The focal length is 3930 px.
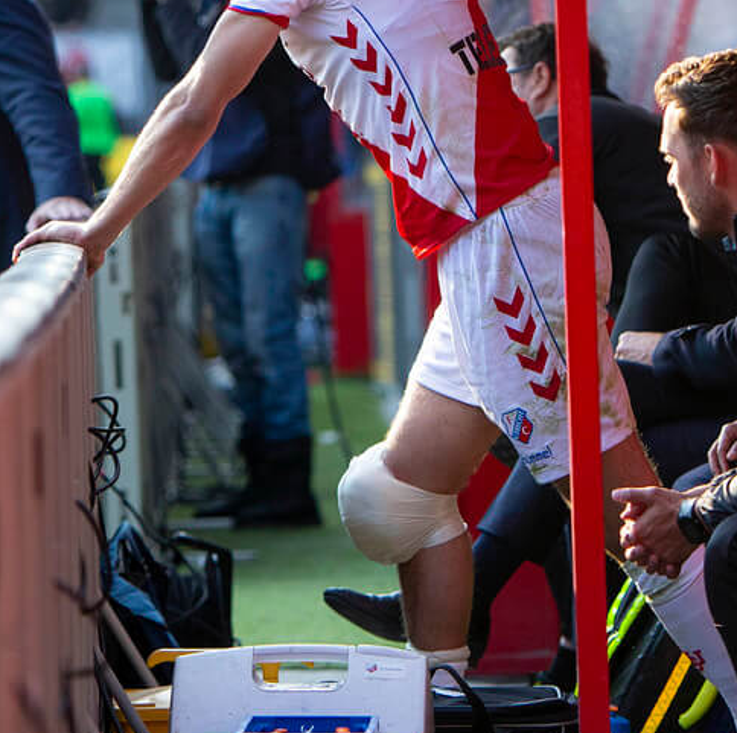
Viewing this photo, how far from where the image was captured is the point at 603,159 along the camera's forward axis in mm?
9533

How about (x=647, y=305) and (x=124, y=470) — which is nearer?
(x=647, y=305)

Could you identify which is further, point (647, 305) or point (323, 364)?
point (323, 364)

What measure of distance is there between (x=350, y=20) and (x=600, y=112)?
2.81m

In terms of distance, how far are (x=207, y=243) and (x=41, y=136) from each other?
4650 millimetres

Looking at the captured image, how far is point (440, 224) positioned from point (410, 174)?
111 mm

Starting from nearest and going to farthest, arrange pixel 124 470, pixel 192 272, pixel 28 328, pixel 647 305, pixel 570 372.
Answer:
pixel 28 328, pixel 570 372, pixel 647 305, pixel 124 470, pixel 192 272

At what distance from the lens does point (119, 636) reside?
287 inches

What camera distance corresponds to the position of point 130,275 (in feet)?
40.6

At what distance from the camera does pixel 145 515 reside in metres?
12.2

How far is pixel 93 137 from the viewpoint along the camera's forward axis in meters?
25.7

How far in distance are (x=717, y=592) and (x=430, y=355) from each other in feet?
2.83

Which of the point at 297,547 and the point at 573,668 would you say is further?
the point at 297,547

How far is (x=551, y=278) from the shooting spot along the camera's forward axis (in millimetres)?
6854

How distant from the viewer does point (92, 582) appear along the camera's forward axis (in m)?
5.76

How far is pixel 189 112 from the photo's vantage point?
21.3 ft

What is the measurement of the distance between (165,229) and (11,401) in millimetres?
12706

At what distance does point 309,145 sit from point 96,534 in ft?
26.8

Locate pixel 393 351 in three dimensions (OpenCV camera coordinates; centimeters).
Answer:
(13, -8, 2017)

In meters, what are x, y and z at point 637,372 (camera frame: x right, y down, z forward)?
(0.58, 0.01, 8.53)

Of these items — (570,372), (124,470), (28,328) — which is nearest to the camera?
(28,328)

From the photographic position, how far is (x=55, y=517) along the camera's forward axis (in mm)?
4562

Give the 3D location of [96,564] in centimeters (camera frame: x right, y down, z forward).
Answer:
(-41, 30, 590)
